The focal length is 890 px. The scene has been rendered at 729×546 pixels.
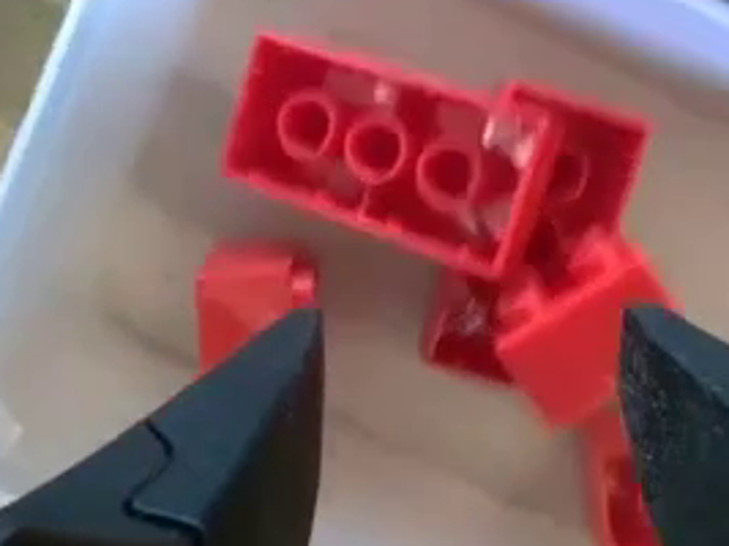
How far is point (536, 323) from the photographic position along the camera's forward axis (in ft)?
0.543

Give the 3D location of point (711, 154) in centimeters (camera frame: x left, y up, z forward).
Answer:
(-8.5, 2.9, 21.1)

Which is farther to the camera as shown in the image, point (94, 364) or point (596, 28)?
point (94, 364)

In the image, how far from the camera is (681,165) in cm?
21.2

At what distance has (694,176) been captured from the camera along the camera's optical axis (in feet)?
0.700

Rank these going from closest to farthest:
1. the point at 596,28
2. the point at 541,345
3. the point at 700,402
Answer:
the point at 700,402
the point at 541,345
the point at 596,28

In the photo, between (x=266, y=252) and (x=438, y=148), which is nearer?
(x=438, y=148)

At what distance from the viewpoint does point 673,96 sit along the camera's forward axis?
0.677 ft

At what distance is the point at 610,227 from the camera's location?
0.601 ft

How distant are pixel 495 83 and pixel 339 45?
0.038 m

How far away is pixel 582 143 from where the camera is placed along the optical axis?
186 millimetres

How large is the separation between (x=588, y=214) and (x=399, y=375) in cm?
6.8

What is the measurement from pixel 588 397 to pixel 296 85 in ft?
0.284

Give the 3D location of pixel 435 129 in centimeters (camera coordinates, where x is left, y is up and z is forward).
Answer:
(-1.4, 2.9, 17.4)

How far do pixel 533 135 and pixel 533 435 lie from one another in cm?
9.5

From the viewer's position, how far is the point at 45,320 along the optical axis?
22.2 cm

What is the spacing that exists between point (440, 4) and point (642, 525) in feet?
0.428

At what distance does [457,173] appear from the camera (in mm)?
174

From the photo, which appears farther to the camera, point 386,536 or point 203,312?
point 386,536

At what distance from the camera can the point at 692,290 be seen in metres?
0.222

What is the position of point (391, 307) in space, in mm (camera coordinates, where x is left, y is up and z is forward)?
(-7, -8, 222)

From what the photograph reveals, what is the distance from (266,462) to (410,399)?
0.152m

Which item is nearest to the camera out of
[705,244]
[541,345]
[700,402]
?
[700,402]
